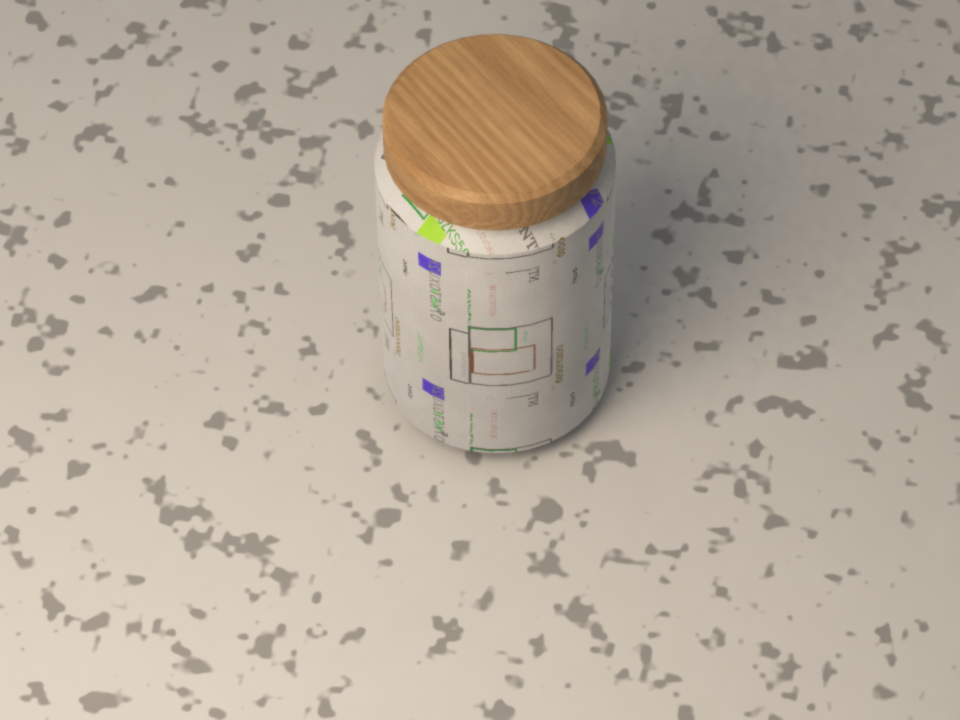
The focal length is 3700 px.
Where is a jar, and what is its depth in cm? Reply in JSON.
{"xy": [495, 242], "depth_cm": 99.6}
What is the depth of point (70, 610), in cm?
104.4
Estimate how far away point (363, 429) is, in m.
1.082
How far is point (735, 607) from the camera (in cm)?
104.3
